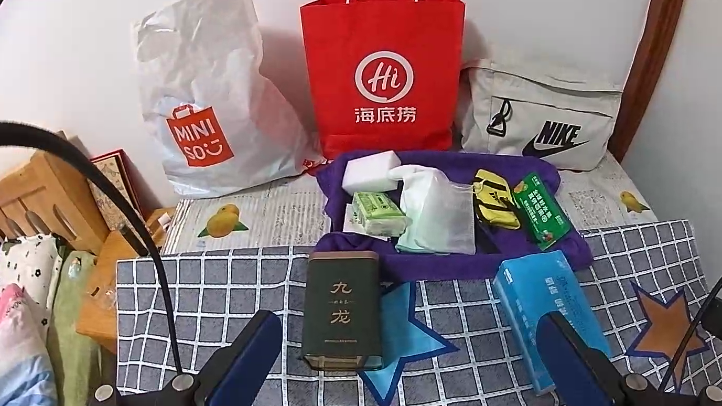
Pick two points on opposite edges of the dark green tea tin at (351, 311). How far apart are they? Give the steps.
Actual size ≈ 7.8 cm
Opposite edges: (303, 311), (381, 311)
Apparent size = 381 − 303 = 78 px
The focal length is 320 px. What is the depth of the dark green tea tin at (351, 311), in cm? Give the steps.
Distance = focal length × actual size ÷ apparent size = 320 × 7.8 ÷ 78 = 32.0 cm
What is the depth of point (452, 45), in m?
0.405
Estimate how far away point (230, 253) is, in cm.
38.2
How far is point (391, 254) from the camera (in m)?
0.378
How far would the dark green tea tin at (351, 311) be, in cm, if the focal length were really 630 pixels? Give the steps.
Distance = focal length × actual size ÷ apparent size = 630 × 7.8 ÷ 78 = 63.0 cm
